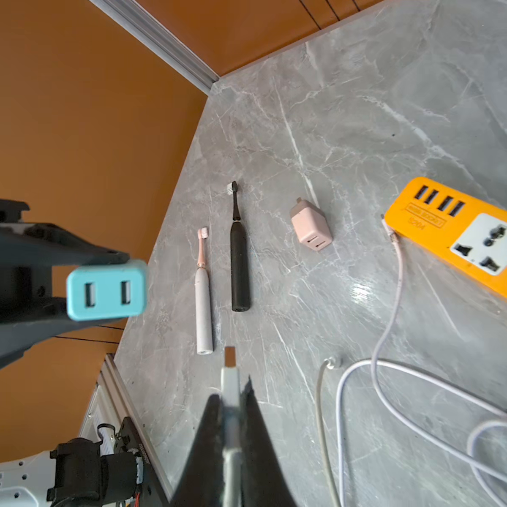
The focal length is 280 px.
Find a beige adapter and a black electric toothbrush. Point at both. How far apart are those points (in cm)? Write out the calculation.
Beige adapter: pixel (309, 222), depth ~ 32.1 cm
Black electric toothbrush: pixel (239, 261), depth ~ 42.9 cm
Gap across the image ~ 9.0 cm
Depth gap = 42.9 - 32.1 = 10.8 cm
Distance = sqrt(gap across the image**2 + depth gap**2) = sqrt(9.0**2 + 10.8**2) = 14.1 cm
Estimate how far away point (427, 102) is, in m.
0.301
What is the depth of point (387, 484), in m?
0.237
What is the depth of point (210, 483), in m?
0.061
